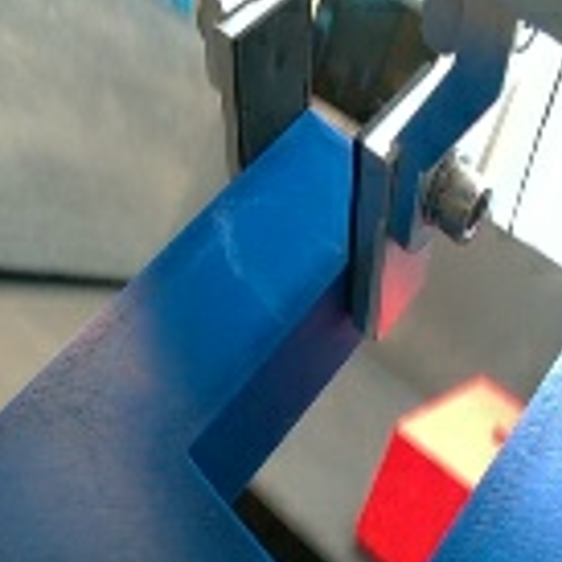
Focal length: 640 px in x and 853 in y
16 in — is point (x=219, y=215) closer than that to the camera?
Yes
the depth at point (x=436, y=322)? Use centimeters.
It's about 61.5 cm away.
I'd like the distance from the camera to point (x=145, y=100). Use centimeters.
Maybe 53.7 cm.
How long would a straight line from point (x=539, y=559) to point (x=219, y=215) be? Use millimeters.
Approximately 114 mm.
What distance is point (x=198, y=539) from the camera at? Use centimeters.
Close to 14.4 cm.
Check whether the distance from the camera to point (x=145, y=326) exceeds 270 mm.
No
